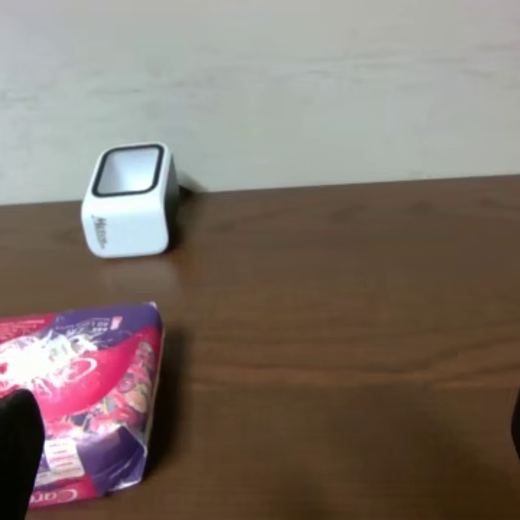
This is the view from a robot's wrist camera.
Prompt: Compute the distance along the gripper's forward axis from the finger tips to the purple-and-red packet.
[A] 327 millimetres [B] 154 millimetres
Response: B

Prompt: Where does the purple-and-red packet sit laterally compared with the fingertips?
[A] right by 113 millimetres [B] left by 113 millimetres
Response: B

